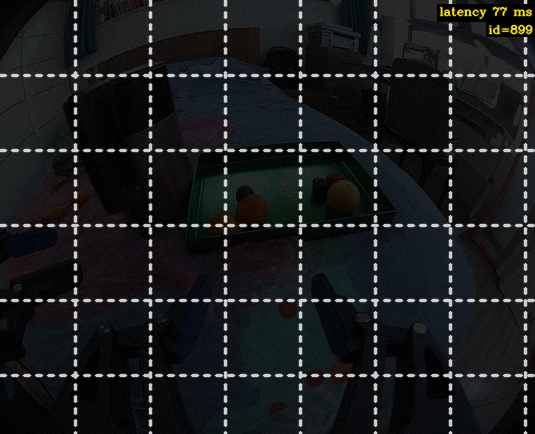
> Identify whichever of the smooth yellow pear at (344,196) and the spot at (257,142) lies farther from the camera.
the spot at (257,142)
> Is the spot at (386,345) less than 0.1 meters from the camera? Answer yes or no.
yes
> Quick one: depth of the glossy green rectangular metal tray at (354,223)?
about 0.262 meters
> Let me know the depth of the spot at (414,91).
about 0.633 meters
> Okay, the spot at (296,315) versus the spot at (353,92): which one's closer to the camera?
the spot at (296,315)
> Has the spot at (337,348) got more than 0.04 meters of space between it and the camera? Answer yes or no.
yes
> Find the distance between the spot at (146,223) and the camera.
about 0.276 meters
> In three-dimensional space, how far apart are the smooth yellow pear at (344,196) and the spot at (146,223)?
about 0.294 meters
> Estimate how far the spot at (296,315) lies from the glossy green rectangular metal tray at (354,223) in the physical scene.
about 0.148 meters
